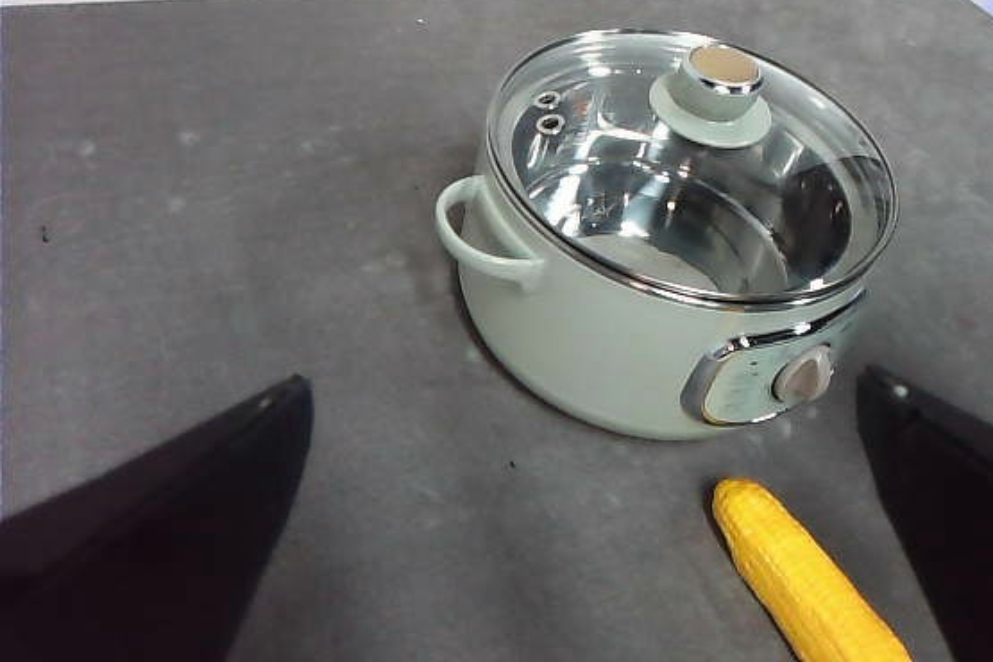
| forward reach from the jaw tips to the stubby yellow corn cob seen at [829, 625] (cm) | 18.0 |
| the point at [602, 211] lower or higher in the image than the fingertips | higher |
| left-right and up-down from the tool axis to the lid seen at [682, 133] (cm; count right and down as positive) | [5.1, 2.9] |
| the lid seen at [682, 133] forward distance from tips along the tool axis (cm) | 30.7 |
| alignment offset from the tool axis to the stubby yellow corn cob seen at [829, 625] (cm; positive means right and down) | [11.4, 23.5] |
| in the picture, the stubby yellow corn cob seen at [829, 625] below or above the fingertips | below |
